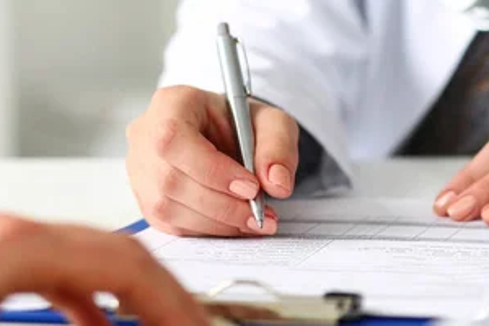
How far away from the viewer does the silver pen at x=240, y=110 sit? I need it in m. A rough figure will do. About 1.08 meters.
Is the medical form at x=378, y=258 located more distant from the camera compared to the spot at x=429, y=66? No.
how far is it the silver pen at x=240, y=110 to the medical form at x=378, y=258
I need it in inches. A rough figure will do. About 7 inches.
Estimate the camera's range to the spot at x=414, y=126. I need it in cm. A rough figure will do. About 147 centimeters.
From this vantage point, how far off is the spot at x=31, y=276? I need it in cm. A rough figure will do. About 77 centimeters.
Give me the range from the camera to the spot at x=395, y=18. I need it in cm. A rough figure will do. About 147 centimeters.
